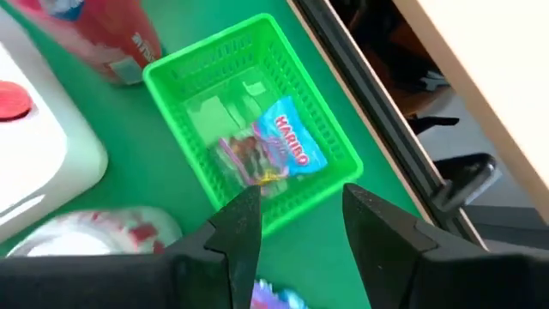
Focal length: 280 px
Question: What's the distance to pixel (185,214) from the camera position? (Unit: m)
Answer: It's about 0.249 metres away.

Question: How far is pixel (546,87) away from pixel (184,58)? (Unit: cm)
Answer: ~37.0 centimetres

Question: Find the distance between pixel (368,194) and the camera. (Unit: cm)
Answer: It's about 9.3 centimetres away.

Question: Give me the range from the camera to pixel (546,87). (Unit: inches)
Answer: The camera is 11.6 inches from pixel (546,87).

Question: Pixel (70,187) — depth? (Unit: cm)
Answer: 20.2 centimetres, roughly.

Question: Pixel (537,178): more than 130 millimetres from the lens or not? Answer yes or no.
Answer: yes

